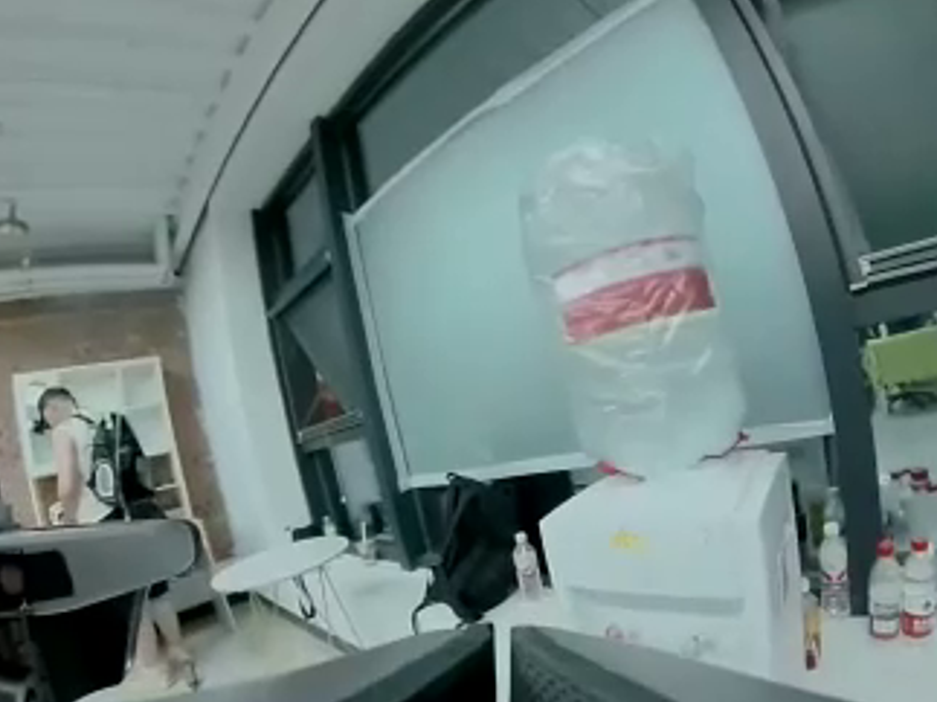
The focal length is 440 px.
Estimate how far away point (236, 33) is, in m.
1.570
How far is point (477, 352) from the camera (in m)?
1.615
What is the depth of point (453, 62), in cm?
153.9
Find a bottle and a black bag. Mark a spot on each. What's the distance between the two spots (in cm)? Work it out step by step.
Bottle: pixel (836, 601), depth ≈ 87.1 cm
Black bag: pixel (477, 575), depth ≈ 138.1 cm
Offset across the image ≈ 90.9 cm
Depth offset = 138.1 − 87.1 = 51.0 cm
Straight-line distance = √(offset across the image² + depth offset²) = √(90.9² + 51.0²) = 104.2 cm
